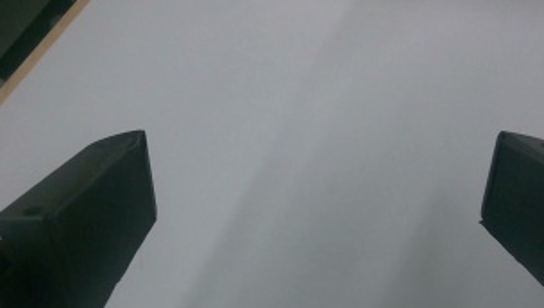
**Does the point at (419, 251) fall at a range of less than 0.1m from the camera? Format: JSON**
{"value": false}

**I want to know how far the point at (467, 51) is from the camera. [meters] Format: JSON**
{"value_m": 0.181}

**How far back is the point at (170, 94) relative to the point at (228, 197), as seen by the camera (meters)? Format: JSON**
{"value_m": 0.063}

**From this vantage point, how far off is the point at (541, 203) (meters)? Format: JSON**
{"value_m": 0.074}

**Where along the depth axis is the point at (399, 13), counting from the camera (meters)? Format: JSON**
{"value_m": 0.212}

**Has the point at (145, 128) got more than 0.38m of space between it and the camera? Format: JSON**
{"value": false}

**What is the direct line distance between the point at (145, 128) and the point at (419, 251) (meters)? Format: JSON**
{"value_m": 0.182}

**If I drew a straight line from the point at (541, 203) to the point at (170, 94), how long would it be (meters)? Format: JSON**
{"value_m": 0.226}

